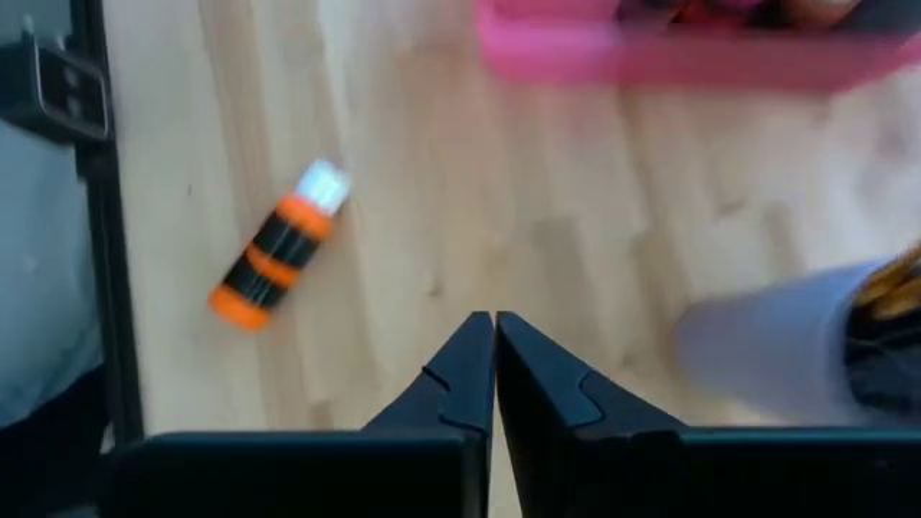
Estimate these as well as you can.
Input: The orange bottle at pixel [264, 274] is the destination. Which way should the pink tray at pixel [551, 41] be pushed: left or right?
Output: Left
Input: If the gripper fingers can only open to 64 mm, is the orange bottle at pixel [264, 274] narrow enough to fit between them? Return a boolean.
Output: True
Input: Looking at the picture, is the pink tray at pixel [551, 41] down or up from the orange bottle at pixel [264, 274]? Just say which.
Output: Up
